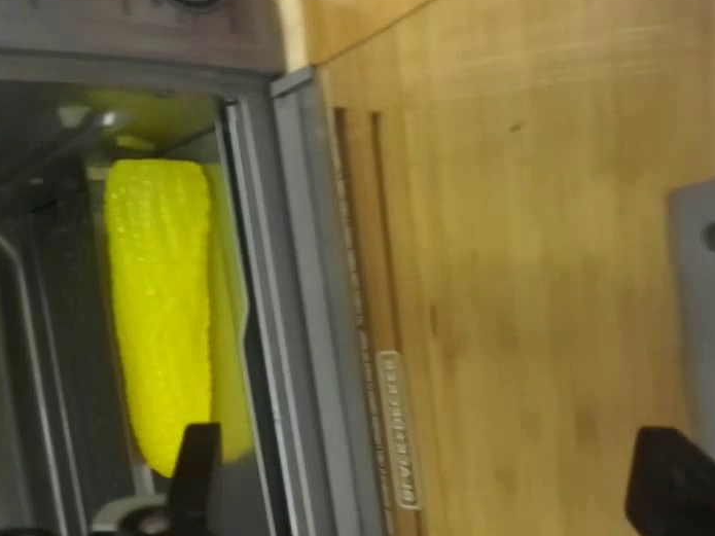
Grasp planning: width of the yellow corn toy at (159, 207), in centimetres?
4.6 centimetres
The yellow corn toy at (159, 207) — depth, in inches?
13.7 inches
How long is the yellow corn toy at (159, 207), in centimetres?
15.5 centimetres
